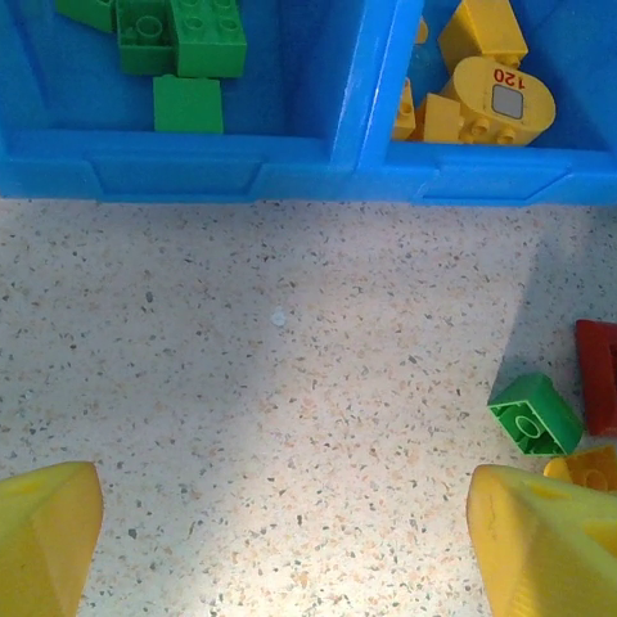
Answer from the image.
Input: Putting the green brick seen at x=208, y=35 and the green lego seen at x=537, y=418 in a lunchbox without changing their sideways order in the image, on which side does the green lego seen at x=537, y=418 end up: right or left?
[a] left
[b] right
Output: b
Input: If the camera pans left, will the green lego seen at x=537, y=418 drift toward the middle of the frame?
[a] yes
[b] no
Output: b
